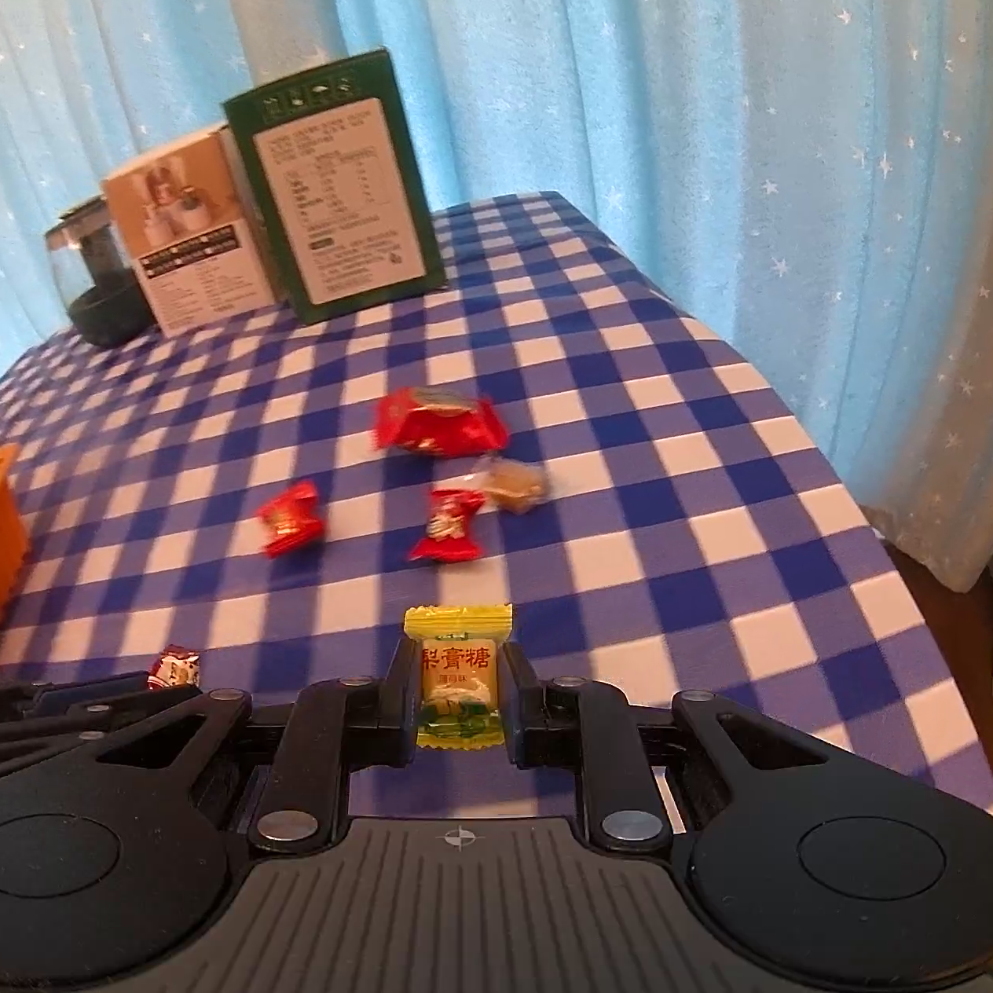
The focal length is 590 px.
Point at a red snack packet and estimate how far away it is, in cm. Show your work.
Pixel: (427, 420)
Endpoints: (376, 413), (507, 432)
Size in pixels = √((507 − 376)² + (432 − 413)²) = 132 px
True size ≈ 7.0 cm
Distance = focal length × true size ÷ size in pixels = 590 × 7.0 ÷ 132 = 31.3 cm
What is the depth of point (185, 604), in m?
0.272
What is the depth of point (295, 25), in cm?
46.7
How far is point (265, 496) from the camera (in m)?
0.318
